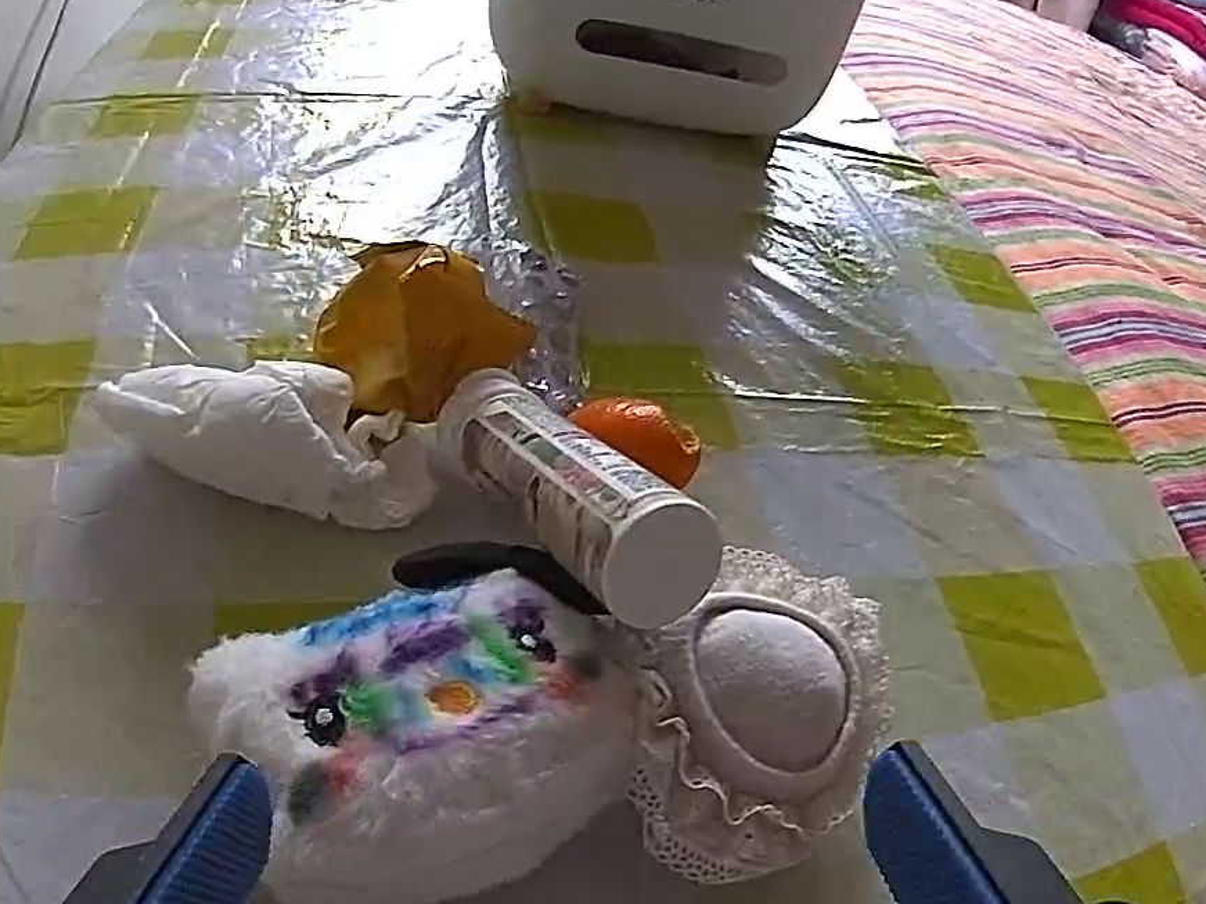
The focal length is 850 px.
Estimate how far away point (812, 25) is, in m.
0.380
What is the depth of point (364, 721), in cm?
15.4
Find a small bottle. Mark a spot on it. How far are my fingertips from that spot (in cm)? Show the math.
Where the fingertips would meet: at (566, 747), depth ≈ 13.1 cm
Small bottle: at (609, 519), depth ≈ 17.2 cm
Forward = object depth - fingertip depth = 17.2 - 13.1 = 4.1 cm
Right of the fingertips ≈ 0.9 cm
Down from the fingertips ≈ -3.6 cm
Straight-line distance = sqrt(forward^2 + right^2 + down^2) = sqrt(4.1^2 + 0.9^2 + (-3.6)^2) = 5.5 cm
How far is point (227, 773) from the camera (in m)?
0.105
